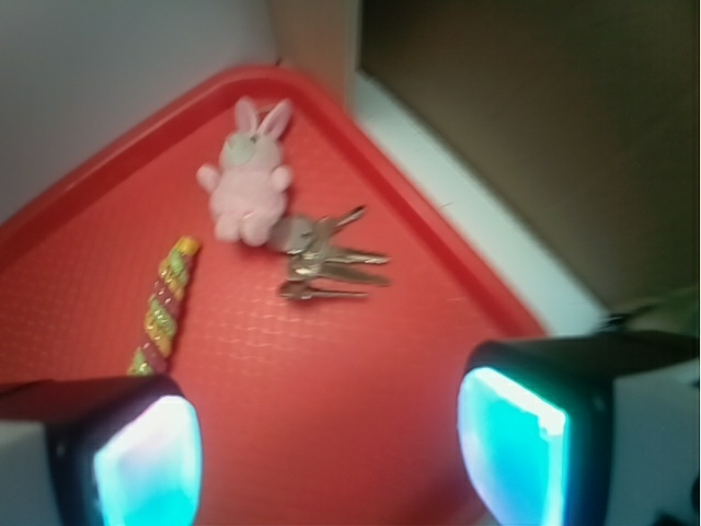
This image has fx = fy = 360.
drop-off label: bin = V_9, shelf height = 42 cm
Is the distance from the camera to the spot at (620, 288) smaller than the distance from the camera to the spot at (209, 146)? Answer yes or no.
Yes.
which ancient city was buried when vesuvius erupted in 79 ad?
pompeii
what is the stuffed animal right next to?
a bunch of keys
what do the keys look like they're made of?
they look like they're made of metal.
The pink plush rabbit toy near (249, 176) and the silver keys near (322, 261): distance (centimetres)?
6.4
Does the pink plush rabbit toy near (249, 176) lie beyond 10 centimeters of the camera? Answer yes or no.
Yes.
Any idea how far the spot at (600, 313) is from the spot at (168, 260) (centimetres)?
26.6
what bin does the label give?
the label gives bin V_9.
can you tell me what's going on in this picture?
a gripper with glowing blue-green fingertips is over a red tray holding a pink plush bunny, a bunch of keys and a twisted red and gold stick.
